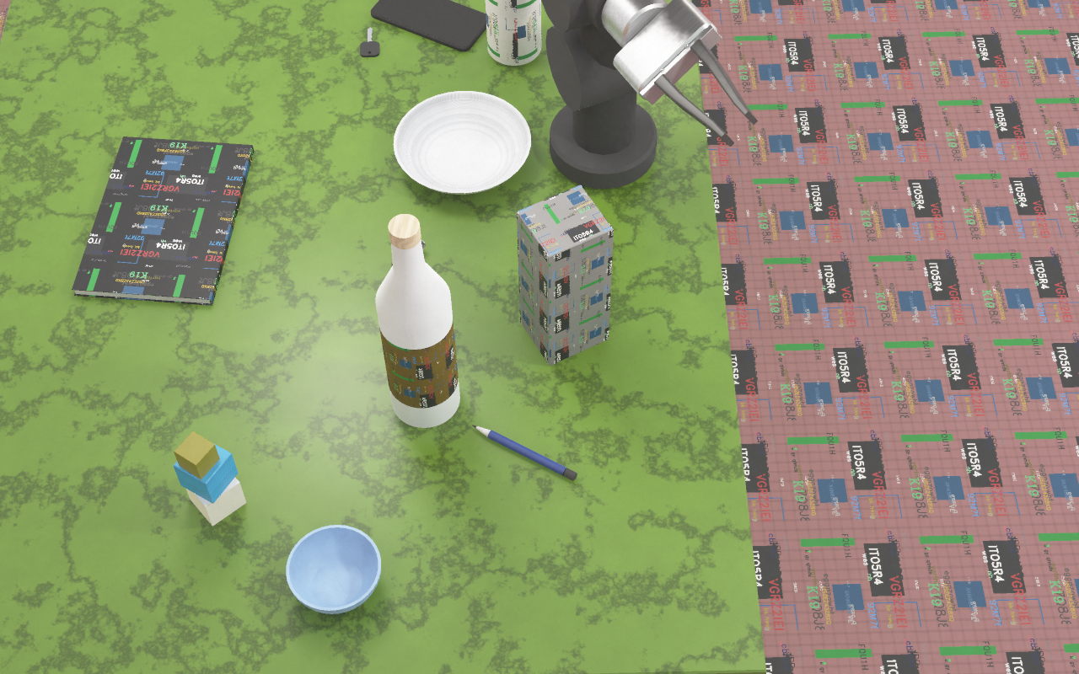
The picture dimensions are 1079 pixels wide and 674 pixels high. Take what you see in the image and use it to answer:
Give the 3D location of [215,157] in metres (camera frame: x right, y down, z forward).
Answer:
(-0.399, -0.220, 1.915)

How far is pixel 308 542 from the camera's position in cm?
158.9

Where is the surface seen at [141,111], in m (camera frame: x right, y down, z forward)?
(-0.506, -0.286, 1.978)

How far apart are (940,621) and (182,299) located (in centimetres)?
132.4

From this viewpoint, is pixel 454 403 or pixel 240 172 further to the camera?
pixel 240 172

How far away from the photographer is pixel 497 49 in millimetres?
1996

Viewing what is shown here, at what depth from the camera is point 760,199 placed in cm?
295.4

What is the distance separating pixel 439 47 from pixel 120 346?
588 mm

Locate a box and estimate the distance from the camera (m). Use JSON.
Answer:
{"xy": [565, 274], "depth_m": 1.623}

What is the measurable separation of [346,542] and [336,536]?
12 millimetres

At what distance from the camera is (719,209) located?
9.646 feet

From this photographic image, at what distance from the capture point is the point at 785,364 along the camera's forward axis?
8.972ft

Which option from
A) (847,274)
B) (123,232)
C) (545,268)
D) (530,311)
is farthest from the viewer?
(847,274)

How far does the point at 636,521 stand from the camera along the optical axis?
1.632m

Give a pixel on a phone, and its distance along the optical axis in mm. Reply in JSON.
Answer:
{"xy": [434, 20], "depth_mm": 2057}

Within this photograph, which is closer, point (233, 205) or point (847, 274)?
point (233, 205)

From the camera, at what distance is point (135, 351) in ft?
5.784

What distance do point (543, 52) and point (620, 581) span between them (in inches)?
30.15

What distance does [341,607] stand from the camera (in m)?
1.537
